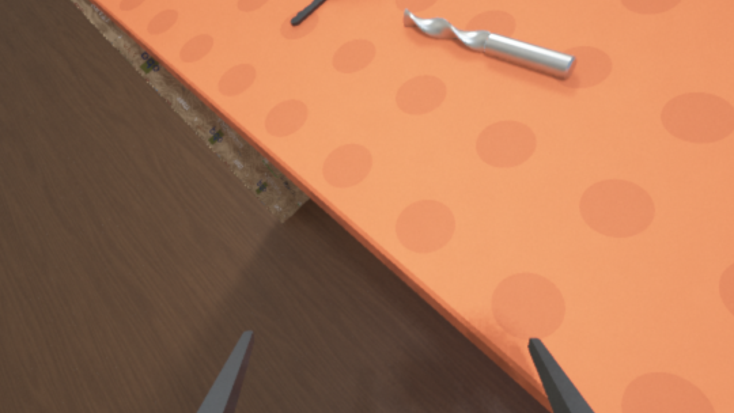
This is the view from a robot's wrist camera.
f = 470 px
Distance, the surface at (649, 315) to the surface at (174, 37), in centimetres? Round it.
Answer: 35
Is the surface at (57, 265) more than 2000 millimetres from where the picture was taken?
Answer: no
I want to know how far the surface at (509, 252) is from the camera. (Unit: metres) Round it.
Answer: 0.20
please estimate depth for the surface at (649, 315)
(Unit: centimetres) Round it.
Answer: 17
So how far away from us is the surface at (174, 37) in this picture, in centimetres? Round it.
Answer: 35
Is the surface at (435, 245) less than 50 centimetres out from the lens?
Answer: yes
